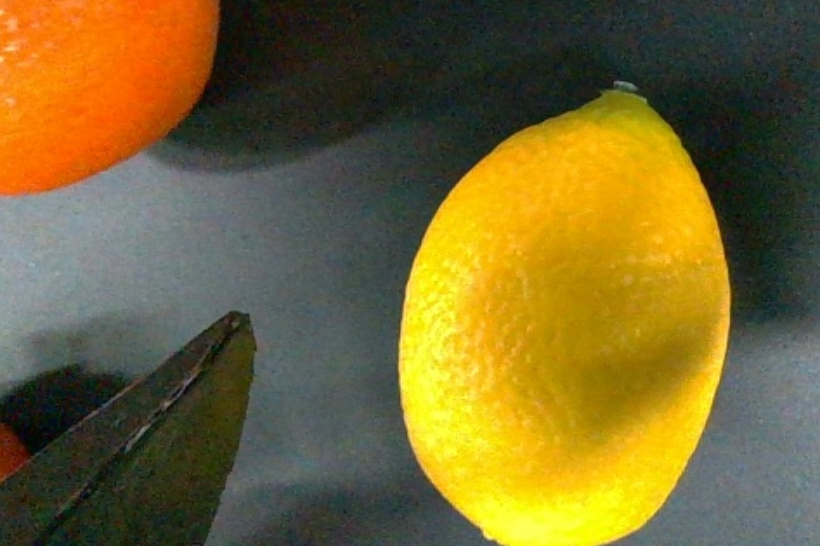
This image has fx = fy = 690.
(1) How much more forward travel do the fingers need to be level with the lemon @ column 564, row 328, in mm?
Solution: The approach-axis offset between the TCP and the lemon @ column 564, row 328 is 5 millimetres.
